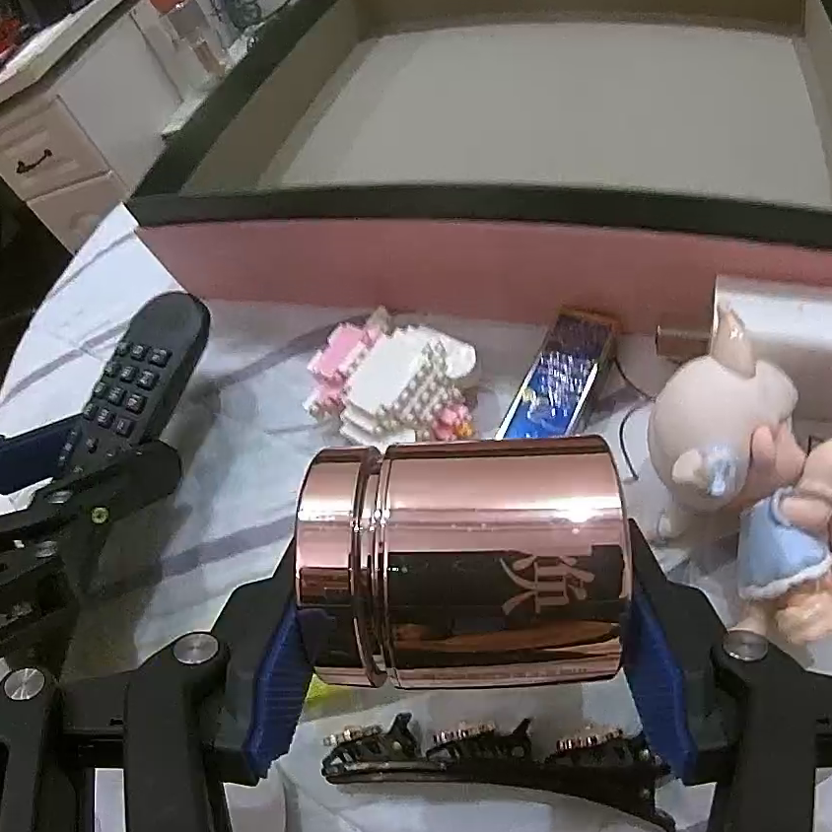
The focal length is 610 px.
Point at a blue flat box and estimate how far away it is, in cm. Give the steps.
Position in the image: (562, 376)
Edge pixels: (531, 366), (590, 396)
Apparent span = sqrt((590 - 531)^2 + (396 - 366)^2) = 66 px
Actual span ≈ 2.0 cm
Distance from the camera = focal length * actual span / apparent span = 610 * 2.0 / 66 = 18.5 cm
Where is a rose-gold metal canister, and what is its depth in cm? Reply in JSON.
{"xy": [468, 563], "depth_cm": 8.8}
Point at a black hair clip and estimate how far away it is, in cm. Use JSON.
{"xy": [498, 770], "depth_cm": 12.7}
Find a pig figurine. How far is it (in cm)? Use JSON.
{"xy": [764, 484], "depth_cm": 12.7}
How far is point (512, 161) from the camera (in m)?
0.248
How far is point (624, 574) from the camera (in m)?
0.088
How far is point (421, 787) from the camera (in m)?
0.134
